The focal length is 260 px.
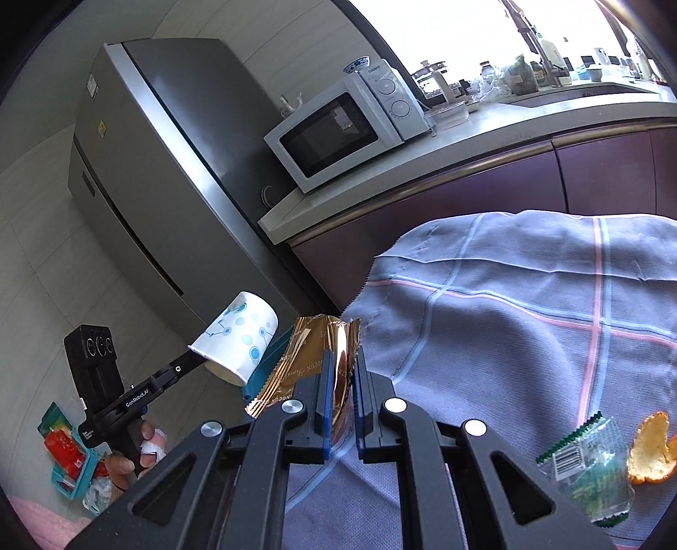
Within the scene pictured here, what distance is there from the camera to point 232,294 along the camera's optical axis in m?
0.815

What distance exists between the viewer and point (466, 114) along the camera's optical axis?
0.539 meters

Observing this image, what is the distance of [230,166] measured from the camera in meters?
0.667

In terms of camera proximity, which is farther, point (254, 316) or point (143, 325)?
point (143, 325)

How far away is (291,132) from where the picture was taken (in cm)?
68.4

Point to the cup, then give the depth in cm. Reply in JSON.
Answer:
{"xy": [237, 339], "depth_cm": 21.9}

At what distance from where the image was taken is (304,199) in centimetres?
80.9

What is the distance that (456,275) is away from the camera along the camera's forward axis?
0.267 metres

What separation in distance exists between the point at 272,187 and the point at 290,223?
0.229m

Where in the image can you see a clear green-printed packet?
[588, 466]

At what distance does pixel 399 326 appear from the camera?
0.270m

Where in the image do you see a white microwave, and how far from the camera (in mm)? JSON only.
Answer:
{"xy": [343, 127], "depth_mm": 633}

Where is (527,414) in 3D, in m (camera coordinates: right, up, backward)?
(0.130, -0.084, -0.131)

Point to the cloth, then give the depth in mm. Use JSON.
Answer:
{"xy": [529, 317], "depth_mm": 176}

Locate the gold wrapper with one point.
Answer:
(305, 360)

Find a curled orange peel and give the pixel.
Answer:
(652,453)

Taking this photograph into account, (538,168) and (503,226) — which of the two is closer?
(503,226)

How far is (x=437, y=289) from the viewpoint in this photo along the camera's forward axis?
26.4 cm

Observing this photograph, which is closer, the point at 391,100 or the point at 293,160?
the point at 391,100

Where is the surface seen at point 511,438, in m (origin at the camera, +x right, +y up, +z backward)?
(0.116, -0.099, -0.127)

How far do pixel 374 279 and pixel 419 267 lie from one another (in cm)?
7.1

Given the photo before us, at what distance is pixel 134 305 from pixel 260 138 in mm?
1112

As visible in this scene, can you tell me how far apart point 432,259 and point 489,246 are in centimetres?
7.9
